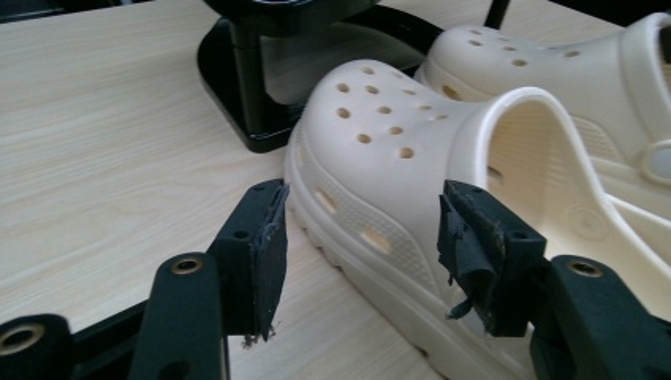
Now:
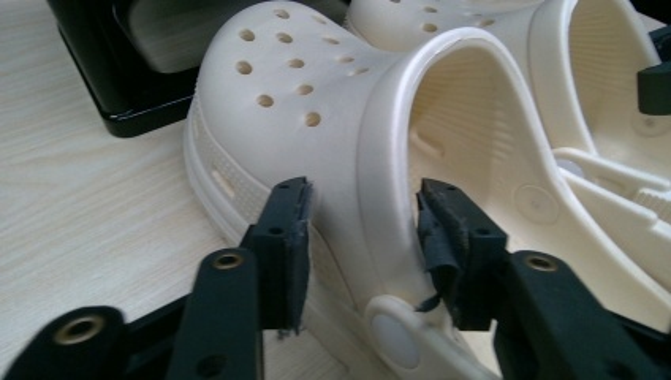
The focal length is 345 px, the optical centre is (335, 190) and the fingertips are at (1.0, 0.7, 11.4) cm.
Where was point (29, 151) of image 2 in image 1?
[194, 162]
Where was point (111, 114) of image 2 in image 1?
[251, 134]
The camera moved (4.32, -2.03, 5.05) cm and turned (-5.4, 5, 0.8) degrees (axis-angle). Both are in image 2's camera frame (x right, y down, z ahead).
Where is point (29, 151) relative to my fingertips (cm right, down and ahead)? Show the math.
Match in image 1: (194, 162)
Lens distortion: small
Without the rotation = (194, 162) rotated by (5.4, -5, -0.8) degrees = (155, 129)
Shift in x = 155 - 29 = 126 px
Pixels from centre = 155 - 335 = -180 px
Depth = (focal length × move right - pixels from centre × move ahead) / shift = (345 × 4.32 - (-180) × 5.05) / 126 = (1490.4 - (-909)) / 126 = 2399.4 / 126 = 19.0 cm
Right of the camera ≈ -17.1 cm
Down from the camera ≈ -2.2 cm
Offset = (right, down, depth) - fingertips = (-17.1, -2.2, 19.0) - (1.0, 0.7, 11.4) = (-18.1, -2.9, 7.6) cm
Between the fingers? no
